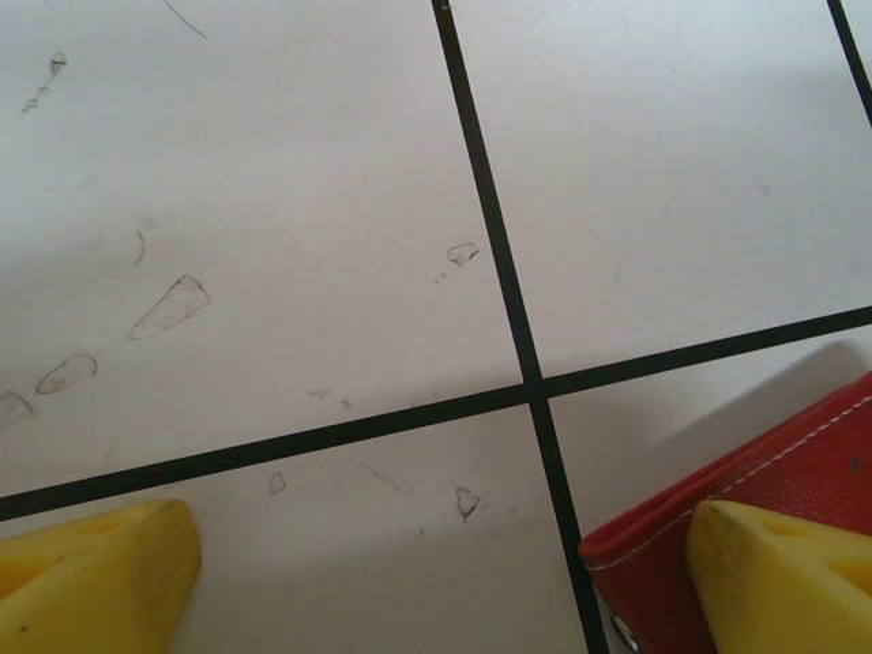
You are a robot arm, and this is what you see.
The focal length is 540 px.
Q: Left of the end effector or right of it, where's the red card holder at (807, 469)?
A: Right
Q: Given the gripper's current pointing direction, how far ahead of the fingertips is the red card holder at (807, 469)?
A: 0.8 centimeters
Q: The red card holder at (807, 469) relative to the end effector axis, up/down, as seen from the wrist camera?
A: Up by 0.5 centimeters
